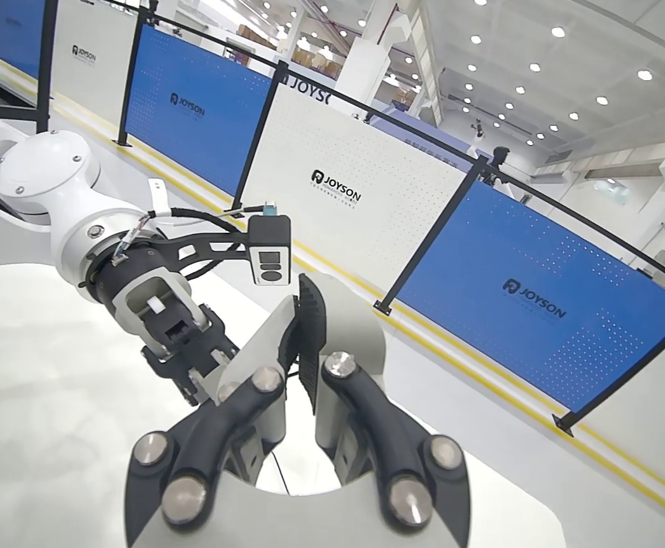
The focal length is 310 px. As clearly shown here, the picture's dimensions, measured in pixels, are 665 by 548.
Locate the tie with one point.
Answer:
(282,476)

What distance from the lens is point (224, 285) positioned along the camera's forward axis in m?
0.641

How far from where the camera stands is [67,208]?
0.215 m

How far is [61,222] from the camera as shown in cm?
21.1

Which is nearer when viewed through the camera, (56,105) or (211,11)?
(56,105)

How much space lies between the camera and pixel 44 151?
0.231 m

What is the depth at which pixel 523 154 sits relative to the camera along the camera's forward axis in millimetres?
6874

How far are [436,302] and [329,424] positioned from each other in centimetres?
231.1

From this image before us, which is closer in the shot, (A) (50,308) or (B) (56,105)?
(A) (50,308)

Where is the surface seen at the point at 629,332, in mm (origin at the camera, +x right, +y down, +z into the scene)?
(1809, 366, 1927)

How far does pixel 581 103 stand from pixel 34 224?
7.478 meters

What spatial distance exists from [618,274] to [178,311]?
245.9 centimetres

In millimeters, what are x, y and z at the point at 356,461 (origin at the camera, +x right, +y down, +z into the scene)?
(5, 47, 76)

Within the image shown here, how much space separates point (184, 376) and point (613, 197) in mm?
6843

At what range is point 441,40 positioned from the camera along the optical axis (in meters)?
5.716

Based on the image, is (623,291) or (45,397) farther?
(623,291)

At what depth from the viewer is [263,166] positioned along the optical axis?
2.191 m

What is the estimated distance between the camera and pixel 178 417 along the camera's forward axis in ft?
1.222
